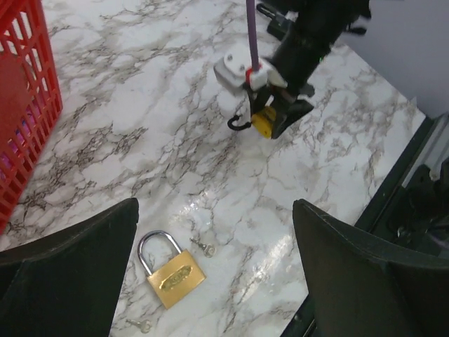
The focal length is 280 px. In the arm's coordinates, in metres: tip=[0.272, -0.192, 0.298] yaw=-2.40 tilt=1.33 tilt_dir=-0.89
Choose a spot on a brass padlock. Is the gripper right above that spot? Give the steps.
Brass padlock: pixel (181, 274)
Spot straight below the gripper: (175, 266)
Error right in the picture: about 0.009 m
Error up in the picture: about -0.011 m
Picture right, in the arm's axes = (cos(yaw), sin(yaw)) = (cos(-2.40), sin(-2.40)) = (-0.737, -0.675)
Picture up, in the arm's axes = (-sin(yaw), cos(yaw)) = (0.675, -0.737)
Move = error right * picture right + error up * picture up = 0.009 * (-0.737, -0.675) + (-0.011) * (0.675, -0.737) = (-0.014, 0.002) m
New position = tip + move = (0.272, -0.192) + (-0.014, 0.002) = (0.258, -0.190) m
Length of the move = sqrt((-0.014)^2 + 0.002^2) = 0.014 m
Lined up (within 0.02 m)? 0.014 < 0.02, so yes
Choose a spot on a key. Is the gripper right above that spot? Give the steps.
Key: pixel (209, 250)
Spot straight below the gripper: (175, 266)
Error right in the picture: about 0.051 m
Error up in the picture: about 0.026 m
Picture right, in the arm's axes = (cos(yaw), sin(yaw)) = (cos(-2.40), sin(-2.40)) = (-0.737, -0.675)
Picture up, in the arm's axes = (-sin(yaw), cos(yaw)) = (0.675, -0.737)
Move = error right * picture right + error up * picture up = 0.051 * (-0.737, -0.675) + 0.026 * (0.675, -0.737) = (-0.020, -0.054) m
New position = tip + move = (0.272, -0.192) + (-0.020, -0.054) = (0.252, -0.246) m
Length of the move = sqrt((-0.020)^2 + (-0.054)^2) = 0.058 m
Lined up (within 0.02 m)? 0.058 >= 0.02, so no
